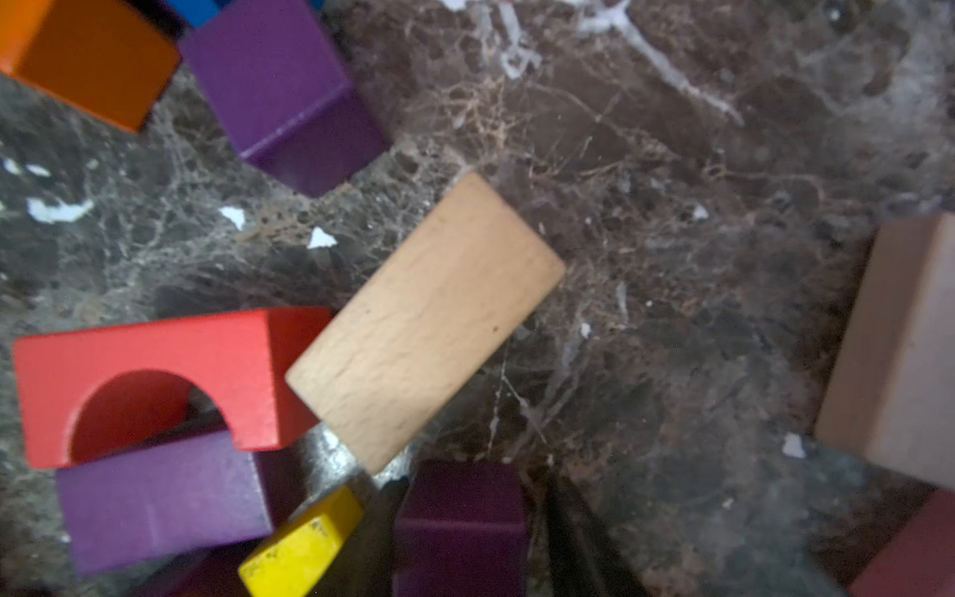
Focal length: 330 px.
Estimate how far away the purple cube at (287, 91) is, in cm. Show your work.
True size ≈ 2.9 cm
Opposite edges: (224, 128), (342, 61)
Size in the image = √((342 - 224)² + (128 - 61)²) = 136 px
Depth = focal length · true size / size in the image = 330 · 2.9 / 136 = 7.0 cm
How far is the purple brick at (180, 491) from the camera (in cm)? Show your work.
True size ≈ 2.9 cm
Opposite edges: (170, 441), (193, 550)
Size in the image = √((193 - 170)² + (550 - 441)²) = 111 px
Depth = focal length · true size / size in the image = 330 · 2.9 / 111 = 8.6 cm
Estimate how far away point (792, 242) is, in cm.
9.5
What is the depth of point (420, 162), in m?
0.100
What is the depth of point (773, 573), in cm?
9.7
